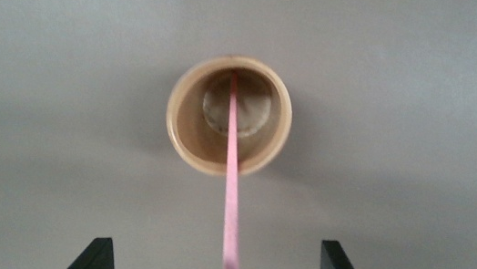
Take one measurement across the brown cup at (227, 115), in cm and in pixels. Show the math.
Real size ~ 8.2 cm
Edges: (167, 115), (291, 115)
Apparent size = 291 - 167 = 124 px
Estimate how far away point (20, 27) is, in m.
0.351
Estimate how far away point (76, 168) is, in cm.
36.7
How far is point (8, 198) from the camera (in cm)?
37.2
